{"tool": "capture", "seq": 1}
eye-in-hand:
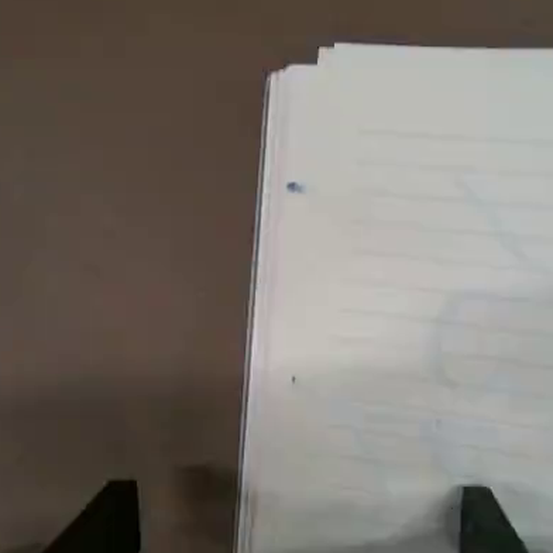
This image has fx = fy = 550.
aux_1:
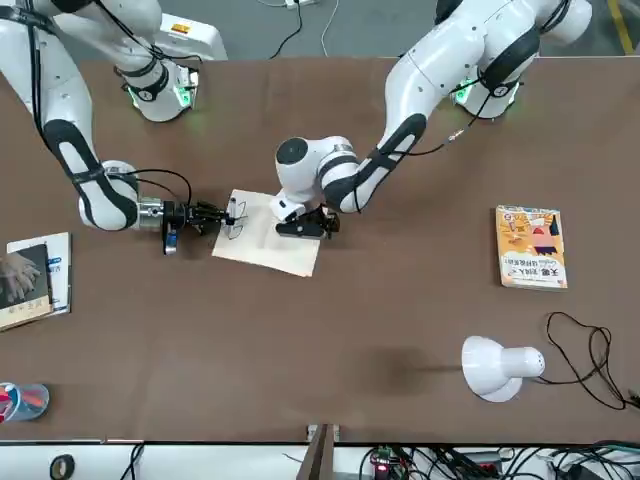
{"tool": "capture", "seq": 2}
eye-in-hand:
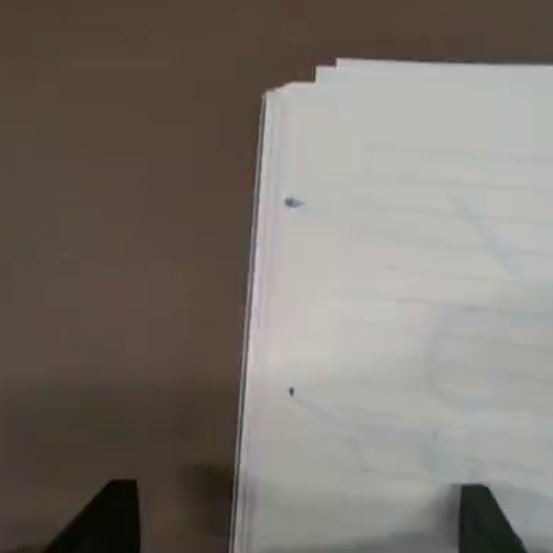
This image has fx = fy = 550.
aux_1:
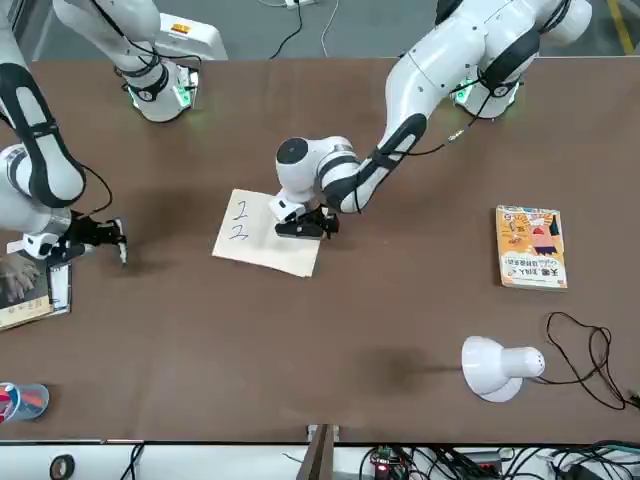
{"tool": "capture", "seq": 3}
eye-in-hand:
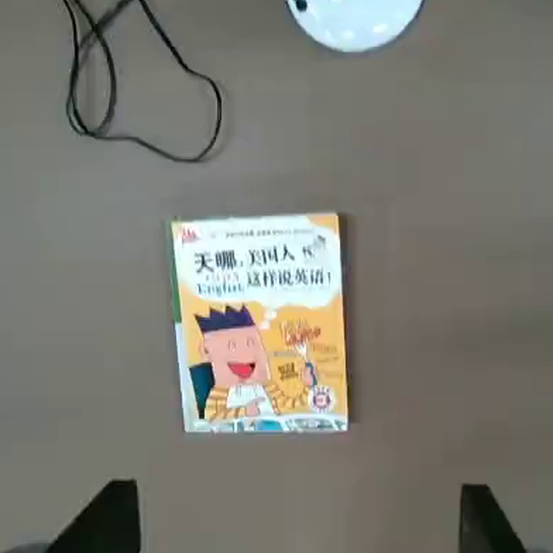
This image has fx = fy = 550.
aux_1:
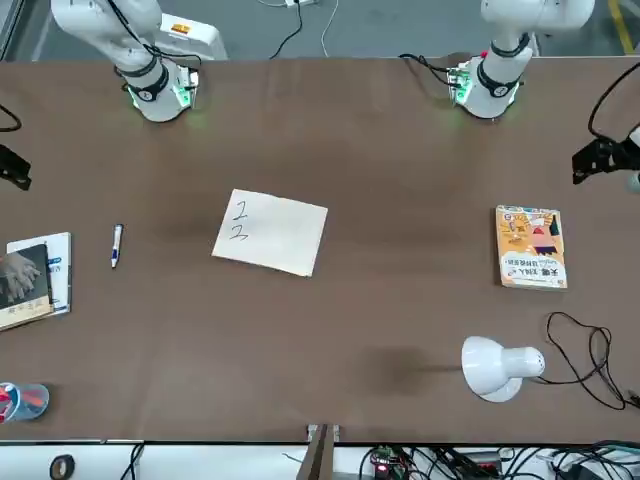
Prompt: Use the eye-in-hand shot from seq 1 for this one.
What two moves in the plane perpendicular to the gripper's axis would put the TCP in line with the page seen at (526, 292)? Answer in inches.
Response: 2.3 right, then 2.3 up

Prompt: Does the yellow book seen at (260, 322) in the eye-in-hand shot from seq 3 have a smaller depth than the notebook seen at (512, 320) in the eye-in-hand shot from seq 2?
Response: no

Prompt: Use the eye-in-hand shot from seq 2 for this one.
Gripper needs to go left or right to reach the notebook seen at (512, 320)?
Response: right

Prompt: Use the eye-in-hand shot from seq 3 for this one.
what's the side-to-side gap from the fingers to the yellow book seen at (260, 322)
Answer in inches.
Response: 2.9 left

